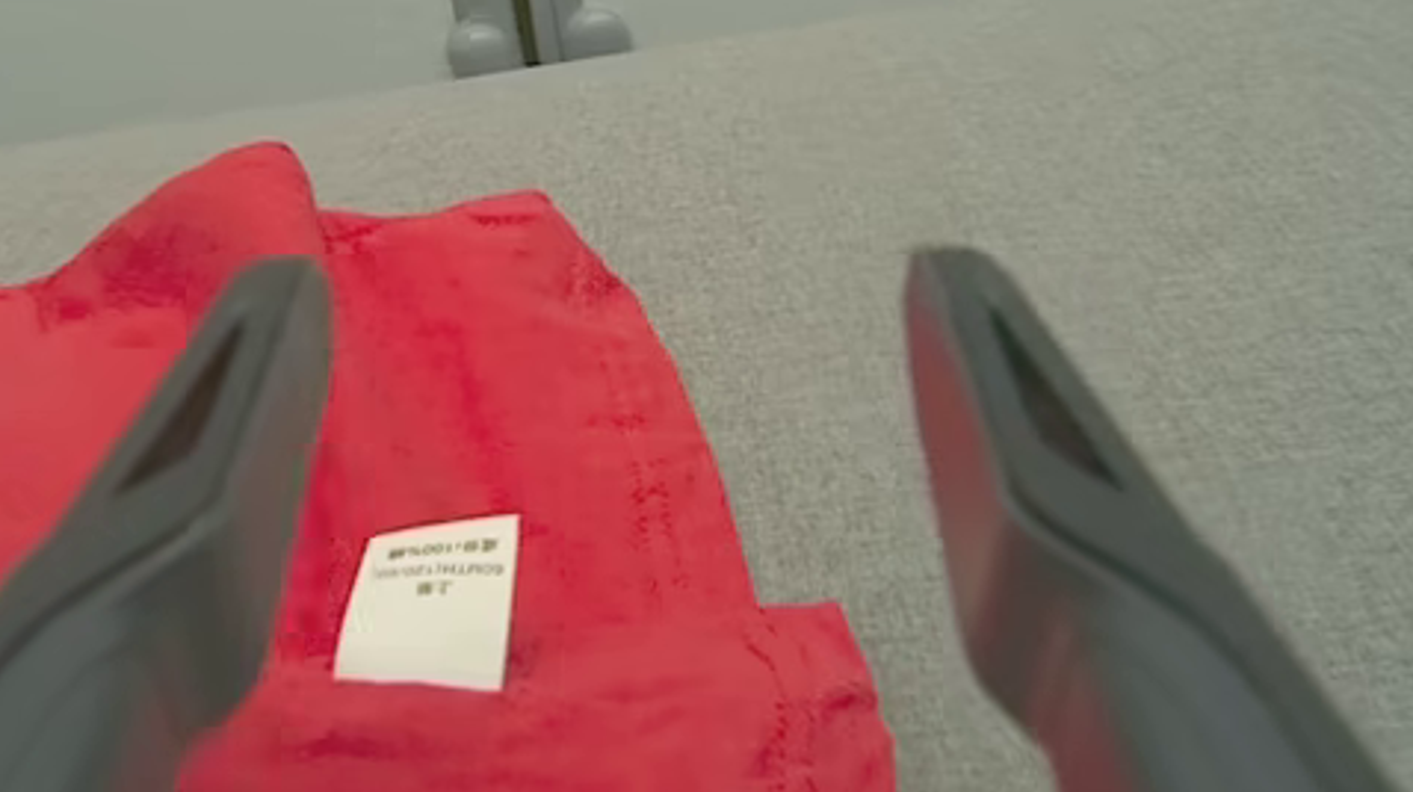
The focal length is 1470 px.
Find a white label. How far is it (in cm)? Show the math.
Pixel: (427, 622)
Opposite edges: (418, 681), (433, 528)
Size in pixels = √((433 - 418)² + (681 - 528)²) = 154 px
Real size ≈ 2.5 cm
Depth = focal length × real size / size in pixels = 1470 × 2.5 / 154 = 23.9 cm
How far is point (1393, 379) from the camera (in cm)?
29.6
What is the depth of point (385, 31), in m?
0.891
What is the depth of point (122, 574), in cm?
7.9
